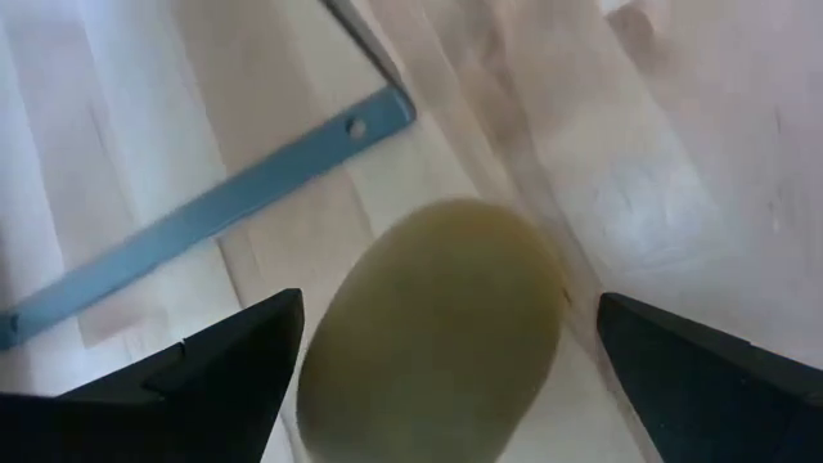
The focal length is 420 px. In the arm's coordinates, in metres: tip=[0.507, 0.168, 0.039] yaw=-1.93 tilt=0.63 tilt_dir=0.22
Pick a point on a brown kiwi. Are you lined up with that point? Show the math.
Brown kiwi: pixel (437, 336)
Spot straight below the gripper: (453, 307)
Error right in the picture ≈ -0.003 m
Error up in the picture ≈ -0.007 m
Picture right, in the arm's axes = (cos(yaw), sin(yaw)) = (cos(-1.93), sin(-1.93)) = (-0.352, -0.936)
Picture up, in the arm's axes = (-sin(yaw), cos(yaw)) = (0.936, -0.352)
Move = error right × picture right + error up × picture up = -0.003 × (-0.352, -0.936) + (-0.007) × (0.936, -0.352) = (-0.005, 0.005) m
New position = tip + move = (0.507, 0.168) + (-0.005, 0.005) = (0.502, 0.173) m
Length of the move = √((-0.005)² + 0.005²) = 0.007 m
Lined up (within 0.02 m)? 0.007 < 0.02, so yes
